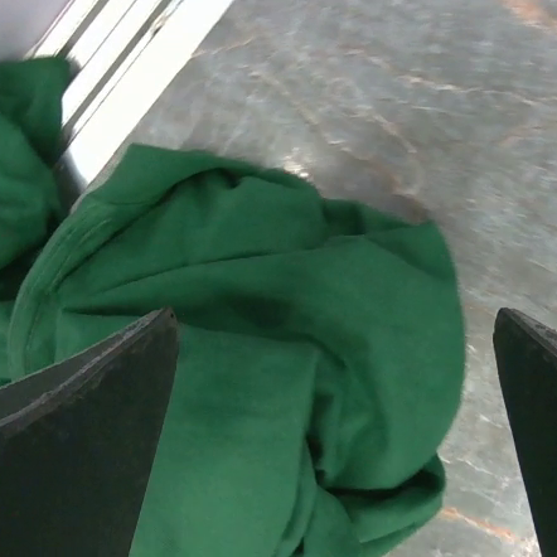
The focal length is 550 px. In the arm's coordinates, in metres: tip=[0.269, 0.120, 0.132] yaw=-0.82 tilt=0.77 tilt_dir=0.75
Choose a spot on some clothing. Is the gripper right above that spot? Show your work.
Clothing: at (305, 285)
Going straight down, the gripper lands at: (336, 284)
Offset right in the image ≈ -0.012 m
Offset up in the image ≈ 0.000 m
Image right, in the arm's axes = (cos(yaw), sin(yaw)) = (cos(-0.82), sin(-0.82)) = (0.682, -0.731)
Image up, in the arm's axes = (-sin(yaw), cos(yaw)) = (0.731, 0.682)
Move = offset right × image right + offset up × image up = -0.012 × (0.682, -0.731) + 0.000 × (0.731, 0.682) = (-0.008, 0.009) m
Goal = tip + move = (0.269, 0.120) + (-0.008, 0.009) = (0.261, 0.129) m
Distance to move = √((-0.008)² + 0.009²) = 0.012 m
Lined up (within 0.02 m)? 0.012 < 0.02, so yes
